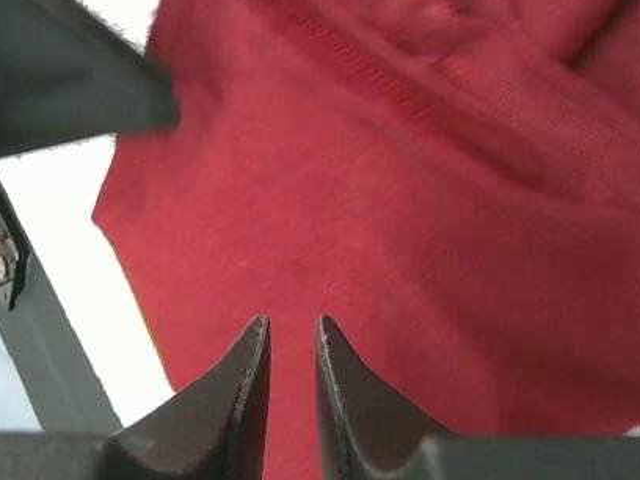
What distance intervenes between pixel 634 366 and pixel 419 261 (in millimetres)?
61

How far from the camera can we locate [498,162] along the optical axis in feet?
0.54

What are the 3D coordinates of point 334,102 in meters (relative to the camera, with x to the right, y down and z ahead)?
(0.005, -0.044, 0.198)

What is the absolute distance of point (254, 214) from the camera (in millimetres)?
233

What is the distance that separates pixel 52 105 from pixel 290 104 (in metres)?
0.08

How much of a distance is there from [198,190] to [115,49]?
65mm

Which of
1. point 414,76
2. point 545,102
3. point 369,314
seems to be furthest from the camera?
point 369,314

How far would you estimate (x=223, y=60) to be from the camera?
23.6 centimetres

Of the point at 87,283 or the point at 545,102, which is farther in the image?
the point at 87,283

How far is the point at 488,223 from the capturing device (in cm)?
16.6

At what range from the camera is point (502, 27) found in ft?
0.52

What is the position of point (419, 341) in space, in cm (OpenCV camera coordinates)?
(2.9, 3.0, 18.3)

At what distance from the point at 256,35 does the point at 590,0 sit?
0.11 meters

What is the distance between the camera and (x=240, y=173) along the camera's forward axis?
23.5cm

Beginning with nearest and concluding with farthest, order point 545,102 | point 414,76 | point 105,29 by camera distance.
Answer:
point 545,102 < point 414,76 < point 105,29

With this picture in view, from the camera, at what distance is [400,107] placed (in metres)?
0.18

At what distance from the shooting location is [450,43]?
0.17 m

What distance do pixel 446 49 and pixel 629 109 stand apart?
0.05 metres

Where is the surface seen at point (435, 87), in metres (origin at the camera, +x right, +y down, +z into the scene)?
(0.032, -0.042, 0.172)

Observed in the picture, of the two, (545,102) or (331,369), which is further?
(545,102)

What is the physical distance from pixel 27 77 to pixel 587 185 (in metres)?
0.16

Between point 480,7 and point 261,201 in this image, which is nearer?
point 480,7

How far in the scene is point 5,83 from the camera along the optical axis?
185 millimetres
